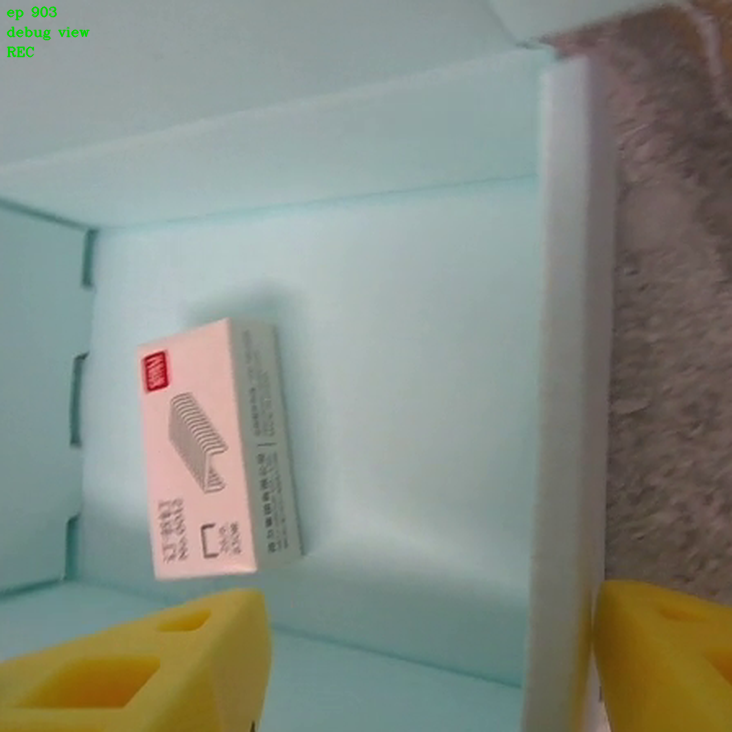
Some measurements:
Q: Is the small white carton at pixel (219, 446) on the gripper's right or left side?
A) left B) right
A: A
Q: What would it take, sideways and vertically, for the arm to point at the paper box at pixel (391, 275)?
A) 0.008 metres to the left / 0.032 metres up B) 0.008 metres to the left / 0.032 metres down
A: A
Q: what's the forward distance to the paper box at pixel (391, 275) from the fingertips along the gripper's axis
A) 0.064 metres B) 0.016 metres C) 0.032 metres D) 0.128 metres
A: A
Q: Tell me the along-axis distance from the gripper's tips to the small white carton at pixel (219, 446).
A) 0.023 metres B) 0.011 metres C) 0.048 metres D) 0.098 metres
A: C
